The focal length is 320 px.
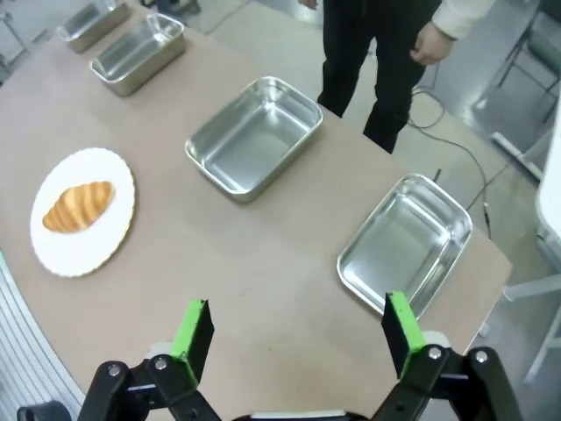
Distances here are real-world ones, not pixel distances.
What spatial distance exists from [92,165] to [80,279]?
0.19m

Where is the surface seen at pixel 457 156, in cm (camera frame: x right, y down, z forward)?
(92.9, -31.9, 147.4)

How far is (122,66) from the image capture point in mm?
558

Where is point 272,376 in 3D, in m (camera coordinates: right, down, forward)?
(-0.011, 0.204, 0.371)

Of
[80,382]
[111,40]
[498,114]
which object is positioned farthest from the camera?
[498,114]

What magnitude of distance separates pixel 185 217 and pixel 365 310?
0.28 m

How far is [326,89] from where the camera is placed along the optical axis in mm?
1247

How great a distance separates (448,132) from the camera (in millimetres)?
1526

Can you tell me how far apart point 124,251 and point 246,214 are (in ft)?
0.63

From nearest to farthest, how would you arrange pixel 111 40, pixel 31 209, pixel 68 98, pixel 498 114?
1. pixel 31 209
2. pixel 68 98
3. pixel 111 40
4. pixel 498 114

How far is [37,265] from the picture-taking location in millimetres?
424

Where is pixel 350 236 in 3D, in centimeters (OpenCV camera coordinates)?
(9.5, 2.7, 43.0)

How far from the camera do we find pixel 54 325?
0.39 metres

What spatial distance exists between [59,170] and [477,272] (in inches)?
28.22

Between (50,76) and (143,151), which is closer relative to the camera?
(143,151)

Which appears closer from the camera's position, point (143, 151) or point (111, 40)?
point (143, 151)

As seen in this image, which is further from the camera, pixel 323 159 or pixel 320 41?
pixel 320 41

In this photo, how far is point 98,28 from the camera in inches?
22.60

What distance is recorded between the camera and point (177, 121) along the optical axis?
50.2cm

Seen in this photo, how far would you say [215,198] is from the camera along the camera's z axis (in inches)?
17.86

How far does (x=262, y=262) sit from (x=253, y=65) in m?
0.36

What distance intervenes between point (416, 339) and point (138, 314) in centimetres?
40.0

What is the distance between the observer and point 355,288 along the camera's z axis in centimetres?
40.7
